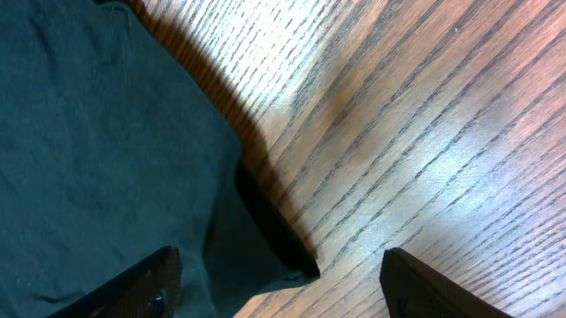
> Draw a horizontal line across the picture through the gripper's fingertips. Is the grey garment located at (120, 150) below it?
No.
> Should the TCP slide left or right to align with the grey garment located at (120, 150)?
Confirmed: left.
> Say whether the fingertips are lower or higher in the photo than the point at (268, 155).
The fingertips are lower in the photo.
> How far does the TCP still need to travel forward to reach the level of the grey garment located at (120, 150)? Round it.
Something like 6 centimeters.
